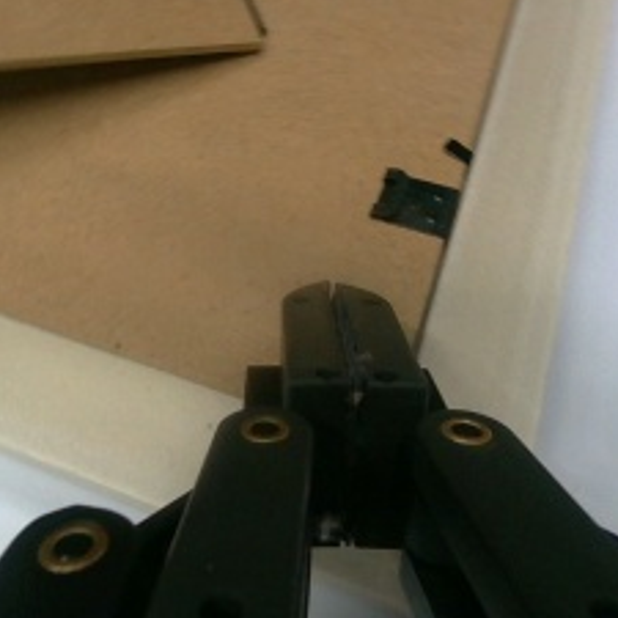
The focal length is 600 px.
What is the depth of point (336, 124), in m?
0.160
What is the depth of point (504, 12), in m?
0.178
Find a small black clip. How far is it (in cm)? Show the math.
Location: (410, 204)
Opposite edges: (379, 191), (454, 217)
Size in the image = √((454 − 379)² + (217 − 191)²) = 79 px
Actual size ≈ 1.8 cm
Distance from the camera = focal length × actual size / size in the image = 600 × 1.8 / 79 = 13.7 cm
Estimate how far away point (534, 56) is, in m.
0.170
